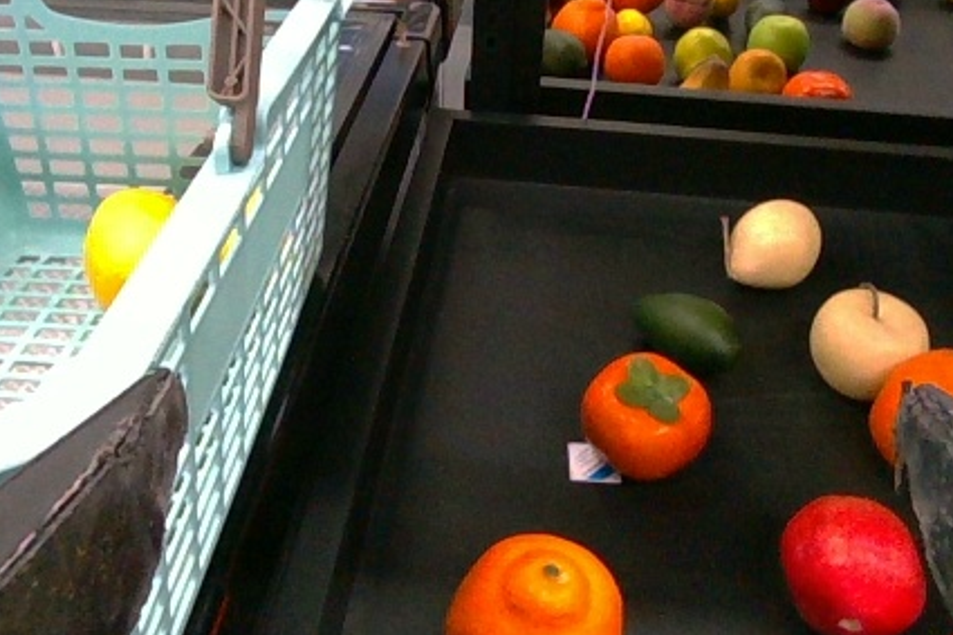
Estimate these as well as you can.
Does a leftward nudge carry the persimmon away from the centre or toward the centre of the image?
toward the centre
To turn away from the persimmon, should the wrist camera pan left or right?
left
